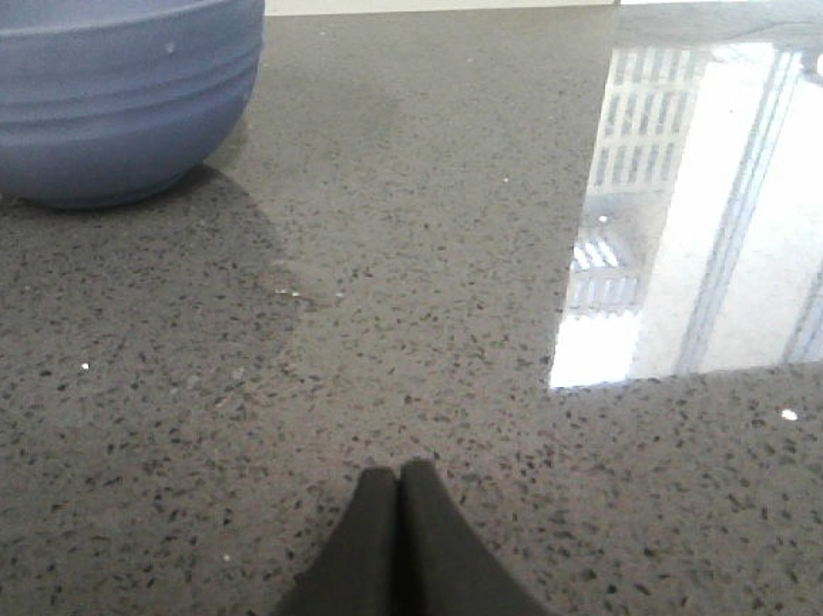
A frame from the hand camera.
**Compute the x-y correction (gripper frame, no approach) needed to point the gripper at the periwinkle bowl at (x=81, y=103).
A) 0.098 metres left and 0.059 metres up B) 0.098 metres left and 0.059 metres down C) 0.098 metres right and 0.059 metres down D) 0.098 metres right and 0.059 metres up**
A

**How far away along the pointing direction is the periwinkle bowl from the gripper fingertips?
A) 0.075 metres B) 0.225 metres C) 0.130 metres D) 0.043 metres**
C

